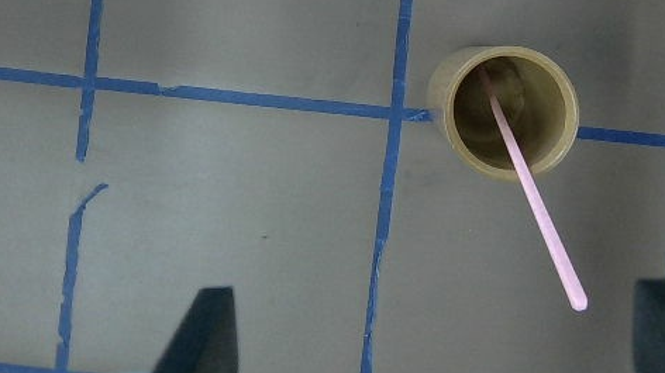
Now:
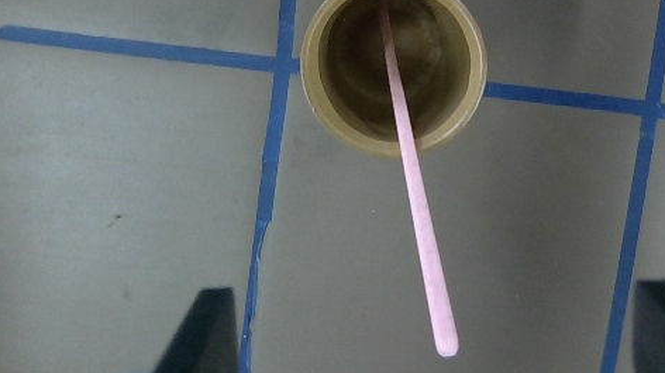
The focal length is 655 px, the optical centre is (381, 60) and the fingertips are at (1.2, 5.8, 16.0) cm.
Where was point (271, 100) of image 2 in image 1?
[387, 141]
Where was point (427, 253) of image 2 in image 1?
[555, 243]
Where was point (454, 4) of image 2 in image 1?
[550, 66]
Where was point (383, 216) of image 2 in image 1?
[478, 234]
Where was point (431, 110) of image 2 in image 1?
[528, 146]
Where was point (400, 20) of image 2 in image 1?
[494, 77]
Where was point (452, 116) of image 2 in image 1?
[553, 149]
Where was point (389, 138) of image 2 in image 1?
[505, 167]
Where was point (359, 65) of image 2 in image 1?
[460, 111]
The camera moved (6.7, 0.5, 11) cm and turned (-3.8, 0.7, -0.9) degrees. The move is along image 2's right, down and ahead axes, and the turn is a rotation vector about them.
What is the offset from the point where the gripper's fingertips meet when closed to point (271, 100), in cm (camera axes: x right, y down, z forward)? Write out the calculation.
In image 1: (387, 141)
Lens distortion: small
Without the rotation = (387, 141) rotated by (3.8, -0.7, 0.9) degrees = (378, 97)
Parallax in x = 378 - 271 = 107 px
Pixels from centre = 378 - 381 = -3 px
Depth = (focal length * move right - pixels from centre * move ahead) / parallax = (655 * 6.7 - (-3) * 11) / 107 = (4388.5 - (-33)) / 107 = 4421.5 / 107 = 41.3 cm
Right of the camera = (x - centre x) * depth / focal length = (271 - 381) * 41.3 / 655 = -6.9 cm
Down from the camera = (y - centre y) * depth / focal length = (100 - 60) * 41.3 / 655 = 2.5 cm
Offset = (right, down, depth) - fingertips = (-6.9, 2.5, 41.3) - (1.2, 5.8, 16.0) = (-8.1, -3.3, 25.3) cm
Would closing now pinch that exact spot? no
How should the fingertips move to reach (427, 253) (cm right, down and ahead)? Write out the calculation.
In image 1: (555, 243)
Lens distortion: small
Without the rotation = (555, 243) rotated by (3.8, -0.7, 0.9) degrees = (541, 199)
Parallax in x = 541 - 427 = 114 px
Pixels from centre = 541 - 381 = 160 px
Depth = (focal length * move right - pixels from centre * move ahead) / parallax = (655 * 6.7 - 160 * 11) / 114 = (4388.5 - 1760) / 114 = 2628.5 / 114 = 23.1 cm
Right of the camera = (x - centre x) * depth / focal length = (427 - 381) * 23.1 / 655 = 1.6 cm
Down from the camera = (y - centre y) * depth / focal length = (253 - 60) * 23.1 / 655 = 6.8 cm
Offset = (right, down, depth) - fingertips = (1.6, 6.8, 23.1) - (1.2, 5.8, 16.0) = (0.4, 1.0, 7.1) cm
Would closing now pinch that exact spot? no
